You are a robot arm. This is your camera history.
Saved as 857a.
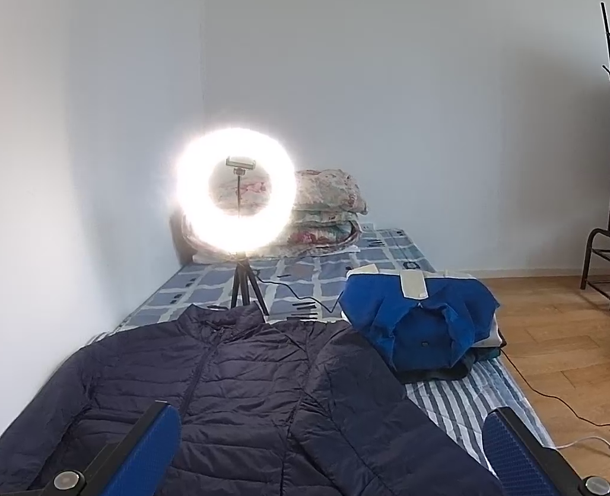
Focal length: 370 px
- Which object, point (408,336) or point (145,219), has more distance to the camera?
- point (145,219)
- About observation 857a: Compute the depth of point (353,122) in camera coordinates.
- approx. 1.76 m
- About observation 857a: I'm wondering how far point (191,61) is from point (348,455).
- approx. 1.77 m
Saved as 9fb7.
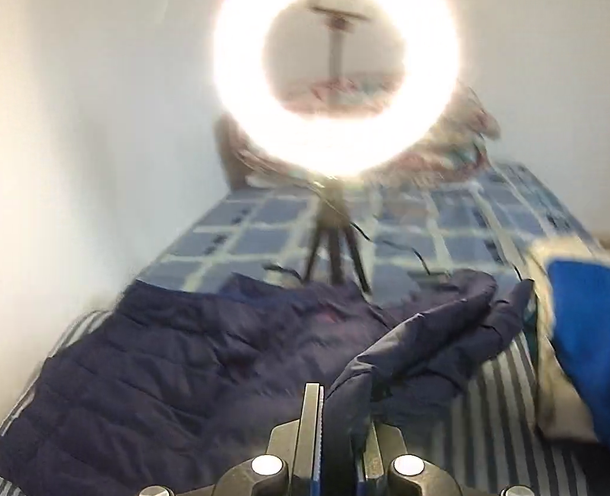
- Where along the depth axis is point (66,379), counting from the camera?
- approx. 0.40 m
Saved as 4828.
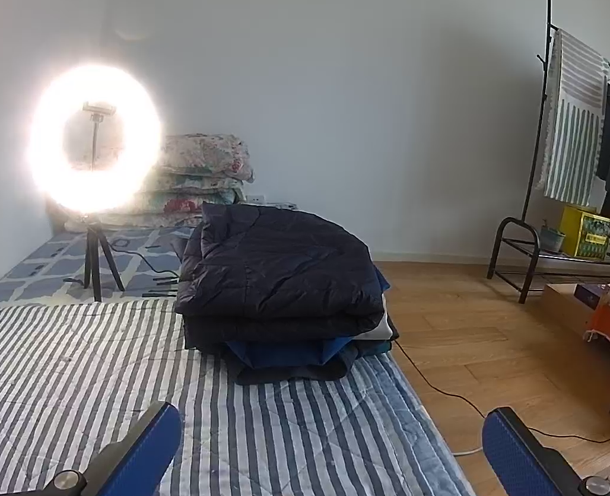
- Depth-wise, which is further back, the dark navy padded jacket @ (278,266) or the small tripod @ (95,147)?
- the small tripod
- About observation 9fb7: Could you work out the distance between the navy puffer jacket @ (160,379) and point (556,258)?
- approx. 0.48 m
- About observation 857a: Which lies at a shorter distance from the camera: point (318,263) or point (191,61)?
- point (318,263)
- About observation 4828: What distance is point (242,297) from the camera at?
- approx. 0.40 m
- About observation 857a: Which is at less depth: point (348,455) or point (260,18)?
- point (348,455)
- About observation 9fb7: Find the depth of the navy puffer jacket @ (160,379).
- approx. 0.39 m
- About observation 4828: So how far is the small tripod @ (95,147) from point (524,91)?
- approx. 2.16 m
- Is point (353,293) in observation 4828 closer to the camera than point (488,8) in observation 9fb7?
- yes
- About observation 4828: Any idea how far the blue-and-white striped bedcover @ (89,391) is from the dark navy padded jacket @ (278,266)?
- approx. 0.30 m
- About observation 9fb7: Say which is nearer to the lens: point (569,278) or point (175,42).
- point (569,278)
